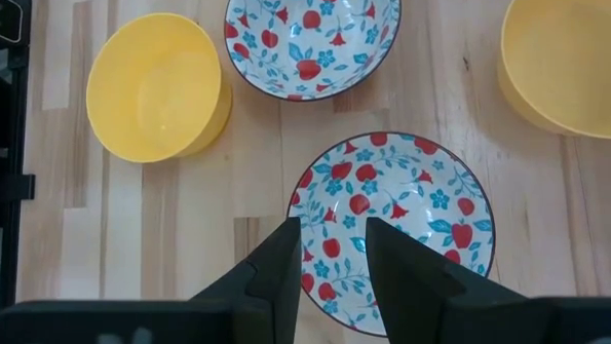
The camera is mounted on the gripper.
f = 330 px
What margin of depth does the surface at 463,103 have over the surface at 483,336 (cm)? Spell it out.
twenty centimetres

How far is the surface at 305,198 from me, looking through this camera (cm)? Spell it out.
twenty-one centimetres

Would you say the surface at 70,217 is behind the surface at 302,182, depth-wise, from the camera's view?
yes

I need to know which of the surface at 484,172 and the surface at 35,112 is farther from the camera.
the surface at 35,112

